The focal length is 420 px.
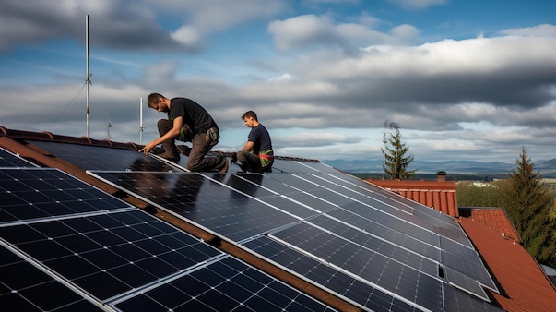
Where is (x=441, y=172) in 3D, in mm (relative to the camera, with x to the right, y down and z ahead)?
(9534, 946, 24457)

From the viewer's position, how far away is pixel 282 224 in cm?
714

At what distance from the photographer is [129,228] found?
16.0 feet

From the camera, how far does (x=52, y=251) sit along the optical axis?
144 inches

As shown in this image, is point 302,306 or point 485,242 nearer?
point 302,306

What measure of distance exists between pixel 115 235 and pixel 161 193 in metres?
2.26

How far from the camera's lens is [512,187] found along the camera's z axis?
6008 centimetres

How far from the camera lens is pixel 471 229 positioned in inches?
669

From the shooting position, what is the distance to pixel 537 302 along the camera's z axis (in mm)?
8834

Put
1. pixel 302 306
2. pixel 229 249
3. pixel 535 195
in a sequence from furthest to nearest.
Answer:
1. pixel 535 195
2. pixel 229 249
3. pixel 302 306

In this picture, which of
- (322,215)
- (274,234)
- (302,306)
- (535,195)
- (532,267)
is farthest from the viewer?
(535,195)

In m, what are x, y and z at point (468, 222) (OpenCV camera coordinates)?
(8.81, 3.04, 19.31)

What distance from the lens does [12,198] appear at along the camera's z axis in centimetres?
453

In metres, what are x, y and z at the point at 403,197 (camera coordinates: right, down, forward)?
(5.99, 1.96, 20.01)

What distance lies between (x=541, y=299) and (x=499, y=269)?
1725mm

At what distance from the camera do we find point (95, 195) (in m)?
5.63

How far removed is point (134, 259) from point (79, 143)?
6.39 meters

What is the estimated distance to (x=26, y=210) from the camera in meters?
4.31

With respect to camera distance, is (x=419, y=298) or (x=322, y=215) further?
(x=322, y=215)

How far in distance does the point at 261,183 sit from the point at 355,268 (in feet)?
16.3

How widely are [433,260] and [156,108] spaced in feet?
22.7

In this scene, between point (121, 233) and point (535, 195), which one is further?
point (535, 195)

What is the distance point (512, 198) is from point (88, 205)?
6548 centimetres
